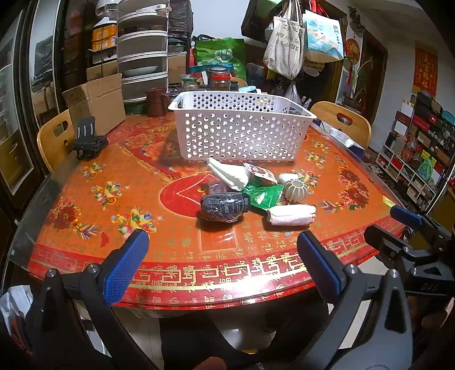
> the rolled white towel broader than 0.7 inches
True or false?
true
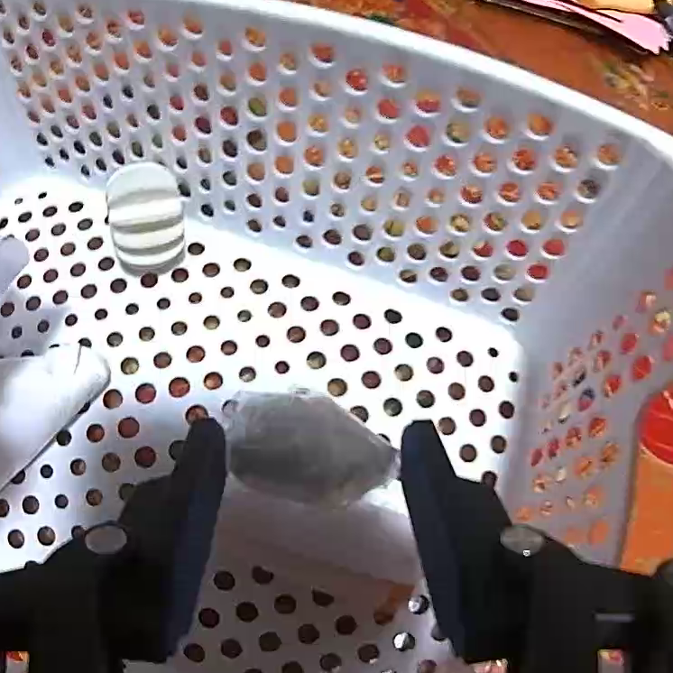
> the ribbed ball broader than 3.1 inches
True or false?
false
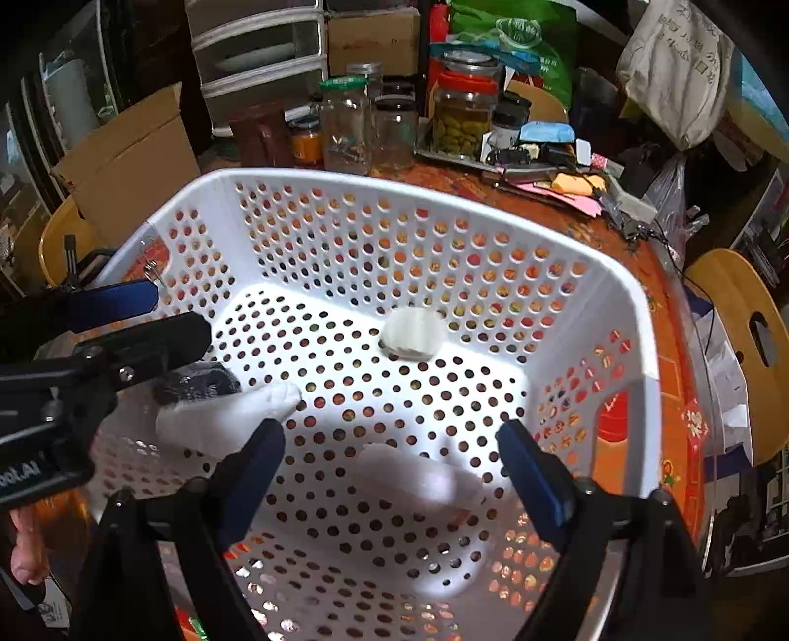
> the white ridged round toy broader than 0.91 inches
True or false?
true
